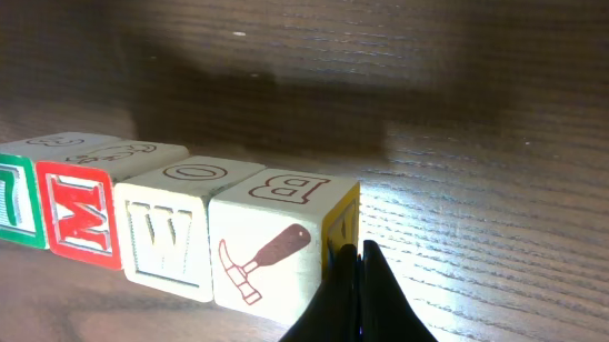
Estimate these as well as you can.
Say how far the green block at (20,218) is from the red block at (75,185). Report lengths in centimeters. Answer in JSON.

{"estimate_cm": 3.1}

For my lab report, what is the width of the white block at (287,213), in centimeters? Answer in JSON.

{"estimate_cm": 3.1}

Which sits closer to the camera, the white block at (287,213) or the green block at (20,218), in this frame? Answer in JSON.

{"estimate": "white block"}

